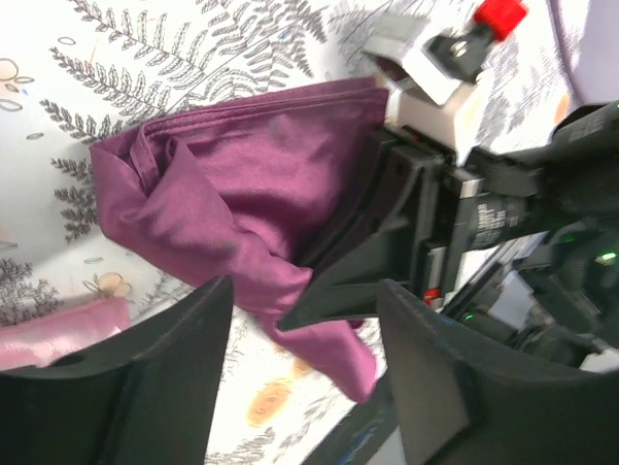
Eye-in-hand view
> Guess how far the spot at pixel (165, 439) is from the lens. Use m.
Approximately 0.080 metres.
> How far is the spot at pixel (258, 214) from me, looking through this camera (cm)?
Approximately 22.1 centimetres.
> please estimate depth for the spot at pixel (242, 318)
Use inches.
Approximately 9.6 inches.
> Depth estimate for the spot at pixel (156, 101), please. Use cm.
Approximately 16.6 centimetres.
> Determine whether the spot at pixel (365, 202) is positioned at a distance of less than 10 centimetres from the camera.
No.
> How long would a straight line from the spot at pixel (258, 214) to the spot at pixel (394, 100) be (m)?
Approximately 0.124 metres.
